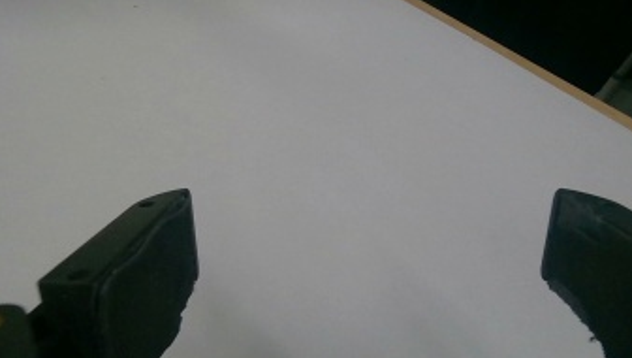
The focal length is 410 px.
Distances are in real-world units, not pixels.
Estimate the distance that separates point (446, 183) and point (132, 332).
19.0 cm
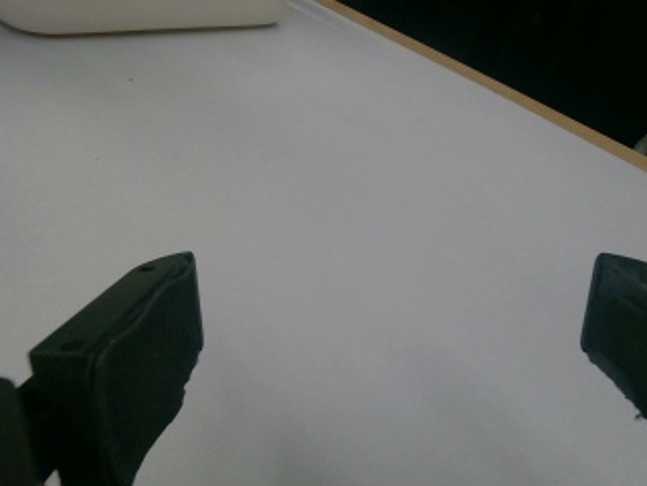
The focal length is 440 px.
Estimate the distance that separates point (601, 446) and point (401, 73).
34.4 cm
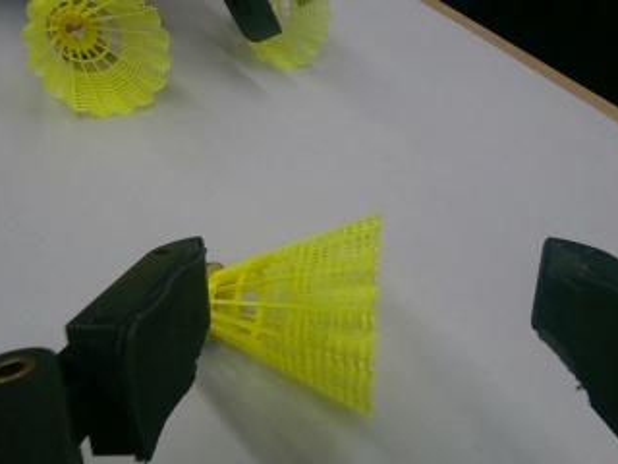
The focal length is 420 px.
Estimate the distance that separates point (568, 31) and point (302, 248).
172.8 cm
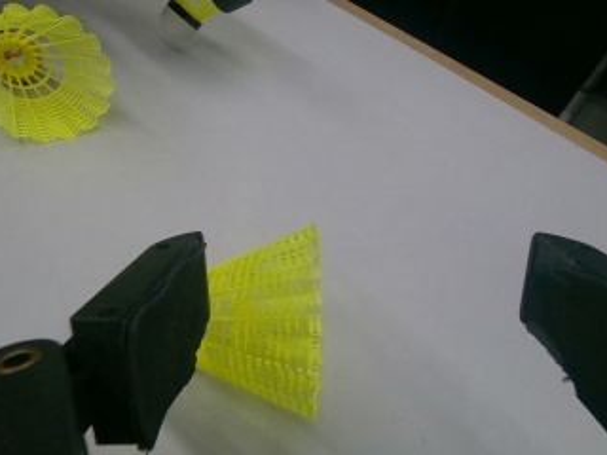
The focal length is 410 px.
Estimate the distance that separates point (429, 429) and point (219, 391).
8.1 cm
